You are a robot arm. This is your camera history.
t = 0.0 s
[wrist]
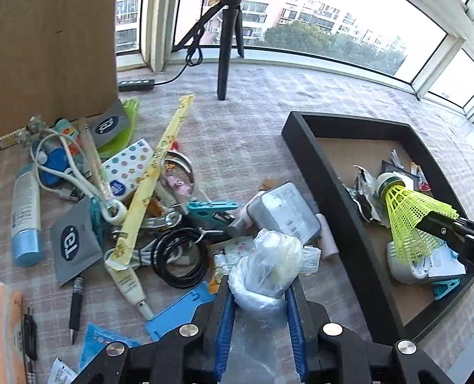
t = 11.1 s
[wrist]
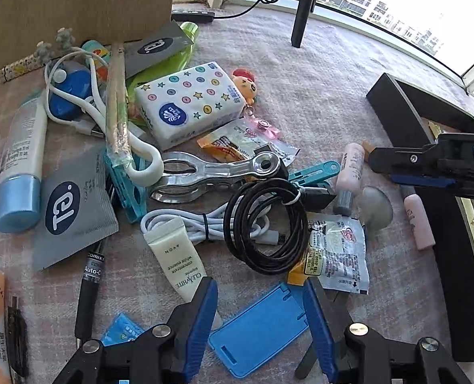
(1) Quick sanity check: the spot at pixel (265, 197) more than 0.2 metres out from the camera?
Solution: no
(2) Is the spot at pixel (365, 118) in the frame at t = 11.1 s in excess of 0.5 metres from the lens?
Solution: no
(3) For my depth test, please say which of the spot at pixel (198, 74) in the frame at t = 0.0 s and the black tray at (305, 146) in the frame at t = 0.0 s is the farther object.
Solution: That's the spot at pixel (198, 74) in the frame at t = 0.0 s.
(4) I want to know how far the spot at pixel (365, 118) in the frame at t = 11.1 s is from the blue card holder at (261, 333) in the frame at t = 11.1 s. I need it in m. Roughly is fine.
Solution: Roughly 0.25 metres.
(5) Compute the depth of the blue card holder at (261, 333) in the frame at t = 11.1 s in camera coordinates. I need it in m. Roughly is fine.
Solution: Roughly 0.13 metres.
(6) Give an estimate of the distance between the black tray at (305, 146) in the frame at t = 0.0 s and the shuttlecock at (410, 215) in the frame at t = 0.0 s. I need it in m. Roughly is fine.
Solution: Roughly 0.17 metres in a straight line.
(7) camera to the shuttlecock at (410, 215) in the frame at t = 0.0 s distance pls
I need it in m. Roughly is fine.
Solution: That's 0.16 metres.
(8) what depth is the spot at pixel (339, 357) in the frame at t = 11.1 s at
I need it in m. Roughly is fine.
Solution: Looks like 0.06 metres.
